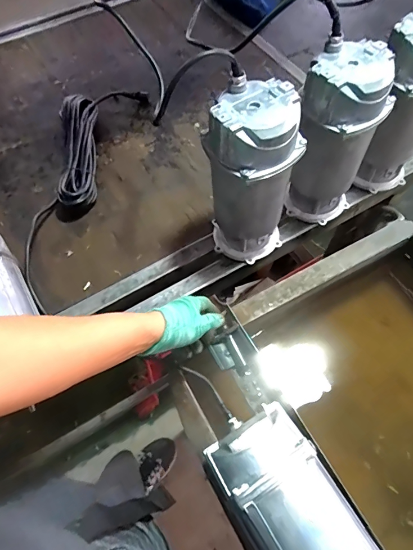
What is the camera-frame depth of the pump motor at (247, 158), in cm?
61.2
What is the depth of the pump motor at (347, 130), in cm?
64.2
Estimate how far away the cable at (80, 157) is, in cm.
84.2
